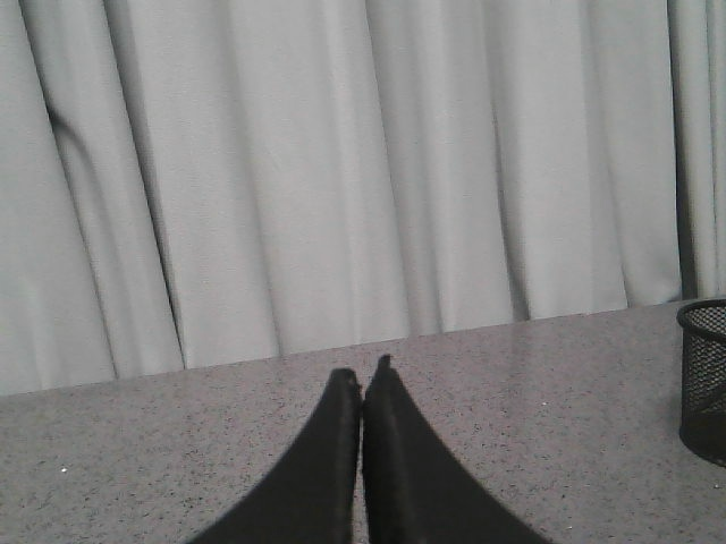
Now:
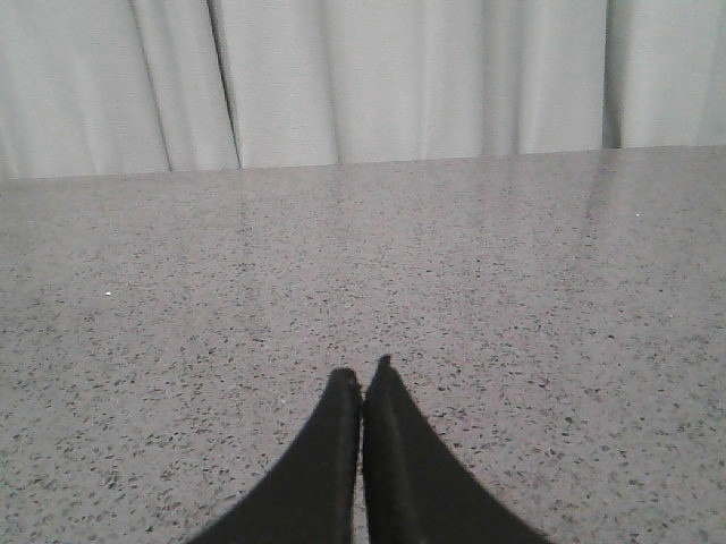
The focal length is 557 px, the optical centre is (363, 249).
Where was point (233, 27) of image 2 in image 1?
[177, 251]
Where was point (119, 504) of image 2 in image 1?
out of view
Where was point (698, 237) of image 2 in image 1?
[596, 425]
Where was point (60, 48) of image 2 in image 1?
[13, 281]
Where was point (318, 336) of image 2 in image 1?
out of view
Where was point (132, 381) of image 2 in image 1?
out of view
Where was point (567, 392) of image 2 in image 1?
out of view
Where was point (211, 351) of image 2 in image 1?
out of view
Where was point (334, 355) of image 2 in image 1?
out of view
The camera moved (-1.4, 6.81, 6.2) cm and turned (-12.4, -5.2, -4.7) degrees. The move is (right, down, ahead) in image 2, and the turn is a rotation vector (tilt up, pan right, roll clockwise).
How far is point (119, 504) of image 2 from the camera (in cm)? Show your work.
Match in image 1: out of view, so can't triangulate
Estimated depth: about 19.9 cm
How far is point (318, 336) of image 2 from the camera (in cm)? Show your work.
Match in image 1: out of view, so can't triangulate
Estimated depth: about 29.4 cm
